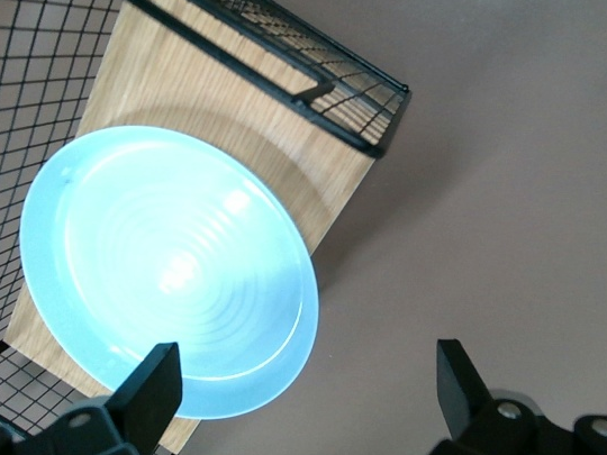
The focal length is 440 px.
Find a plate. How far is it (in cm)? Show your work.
Location: (156, 242)
Endpoints: (52, 156), (284, 388)
Size in the image = sqrt((284 - 52)^2 + (388 - 156)^2) = 328 px
Physical size ≈ 18.0 cm
Distance = focal length * physical size / size in the image = 440 * 18.0 / 328 = 24.1 cm
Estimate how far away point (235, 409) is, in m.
0.26
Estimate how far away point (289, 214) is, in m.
0.24
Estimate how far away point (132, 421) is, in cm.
11.5
